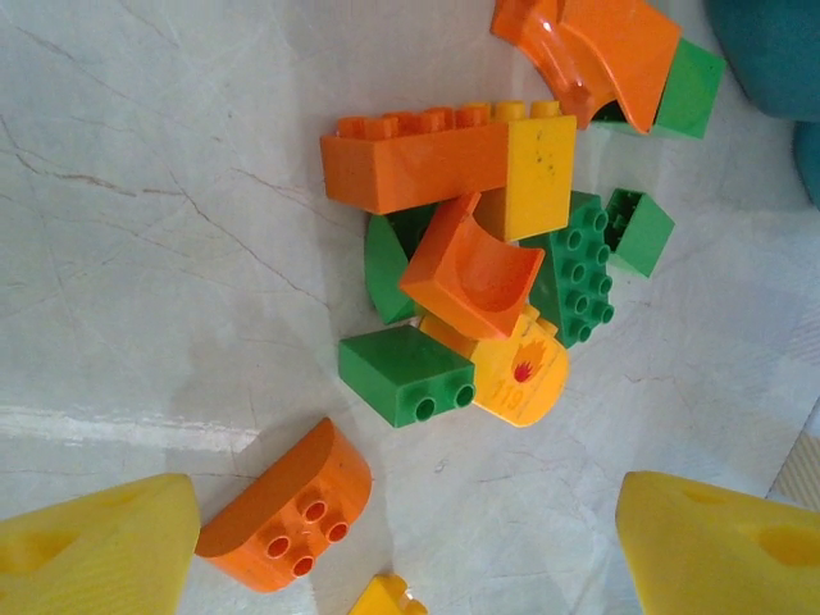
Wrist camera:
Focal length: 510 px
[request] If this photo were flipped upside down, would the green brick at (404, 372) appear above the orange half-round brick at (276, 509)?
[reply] no
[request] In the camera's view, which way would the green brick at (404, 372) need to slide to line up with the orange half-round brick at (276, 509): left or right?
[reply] left
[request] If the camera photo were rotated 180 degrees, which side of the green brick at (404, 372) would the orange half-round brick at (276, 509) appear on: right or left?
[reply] right
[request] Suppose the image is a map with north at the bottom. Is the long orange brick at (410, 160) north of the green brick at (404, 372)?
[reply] no
